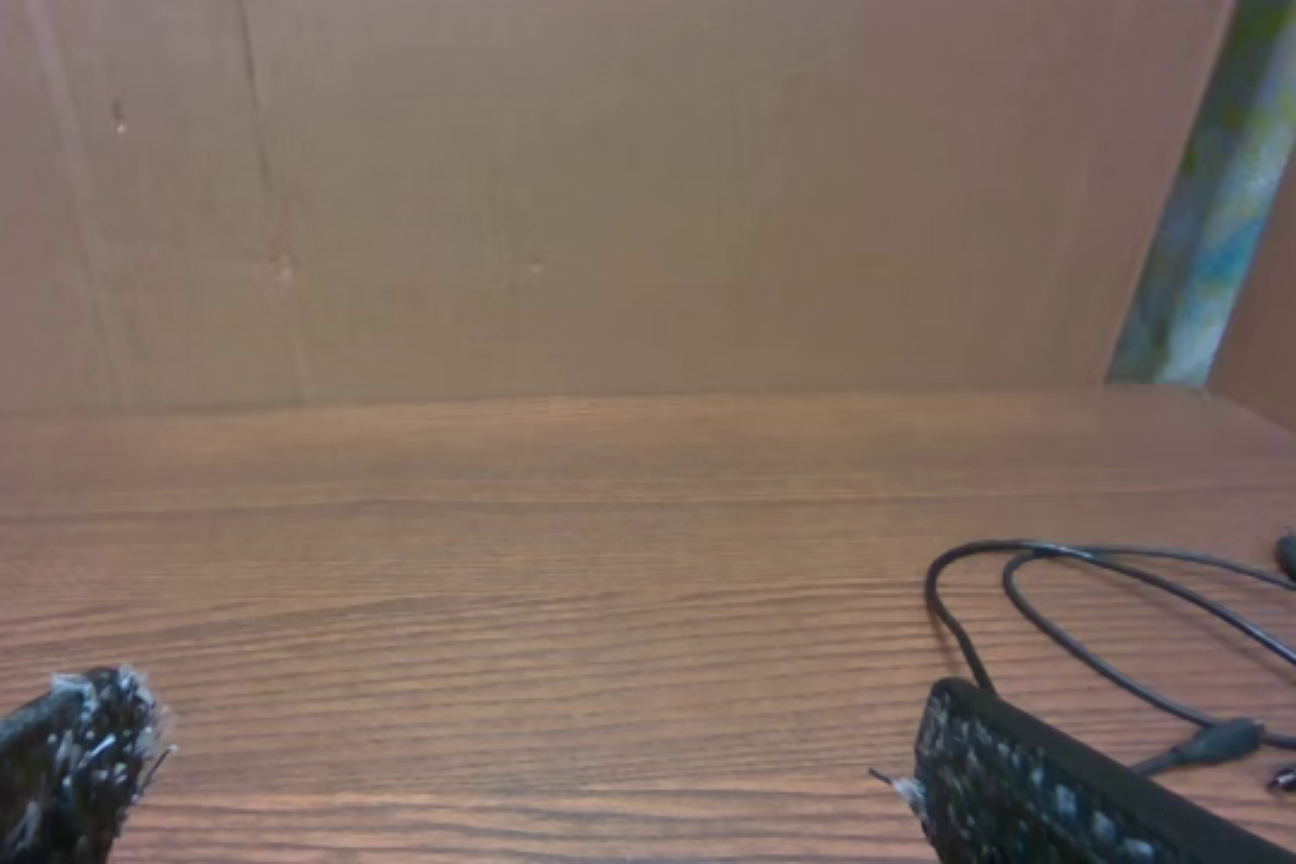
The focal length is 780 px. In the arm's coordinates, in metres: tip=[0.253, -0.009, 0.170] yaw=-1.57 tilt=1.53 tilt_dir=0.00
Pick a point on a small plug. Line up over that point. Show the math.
Small plug: at (1225, 742)
Going straight down, the gripper lands: below the image
Offset right in the image ≈ 0.263 m
Offset up in the image ≈ 0.149 m
Image right, in the arm's axes = (cos(yaw), sin(yaw)) = (cos(-1.57), sin(-1.57)) = (0.001, -1.000)
Image up, in the arm's axes = (-sin(yaw), cos(yaw)) = (1.000, 0.001)
Move = offset right × image right + offset up × image up = 0.263 × (0.001, -1.000) + 0.149 × (1.000, 0.001) = (0.149, -0.263) m
Target = tip + move = (0.253, -0.009) + (0.149, -0.263) = (0.402, -0.272) m
Distance to move = √(0.149² + (-0.263)²) = 0.302 m
Already lined up (within 0.02 m)? 0.302 ≥ 0.02, so no
